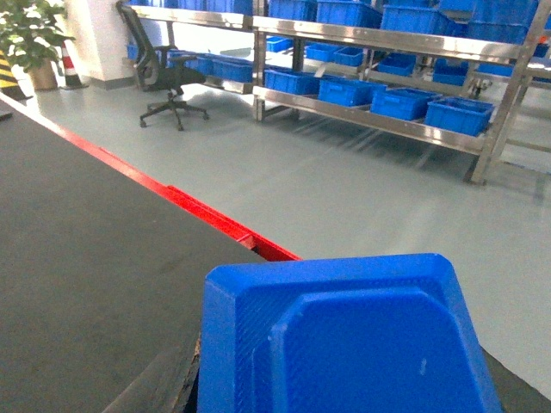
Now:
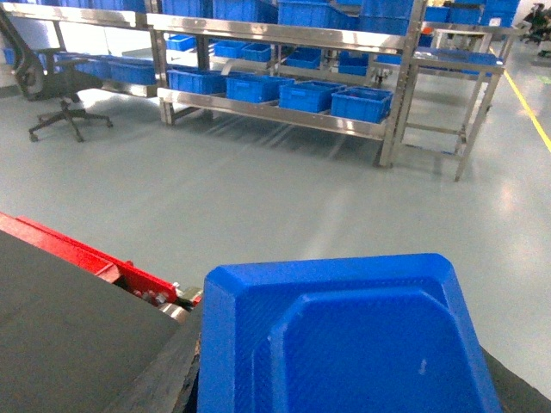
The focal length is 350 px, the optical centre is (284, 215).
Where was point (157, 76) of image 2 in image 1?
[255, 74]
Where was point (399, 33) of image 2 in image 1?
[515, 41]
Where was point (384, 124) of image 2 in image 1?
[482, 138]
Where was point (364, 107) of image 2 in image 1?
[463, 118]
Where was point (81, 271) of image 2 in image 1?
[226, 237]
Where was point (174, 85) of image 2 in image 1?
[269, 84]
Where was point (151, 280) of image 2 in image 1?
[284, 253]
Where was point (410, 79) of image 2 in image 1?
[519, 92]
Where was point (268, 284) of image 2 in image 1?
on the gripper
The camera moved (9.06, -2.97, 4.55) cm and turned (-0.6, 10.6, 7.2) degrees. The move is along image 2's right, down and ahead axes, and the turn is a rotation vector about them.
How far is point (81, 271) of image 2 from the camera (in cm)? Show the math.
Match in image 1: (226, 237)
Lens distortion: small
Corrected for the turn = (226, 237) rotated by (0.6, -10.6, -7.2) degrees = (160, 246)
Disparity in x = 160 - 81 = 79 px
Pixels from centre = 160 - 284 = -124 px
Depth = (focal length × move right - pixels from centre × move ahead) / disparity = (350 × 9.06 - (-124) × 4.55) / 79 = (3171 - (-564.2)) / 79 = 3735.2 / 79 = 47.3 cm
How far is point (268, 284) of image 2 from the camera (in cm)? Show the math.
Match in image 1: it moves with the camera, so can't triangulate
Estimated depth ≈ 6.4 cm
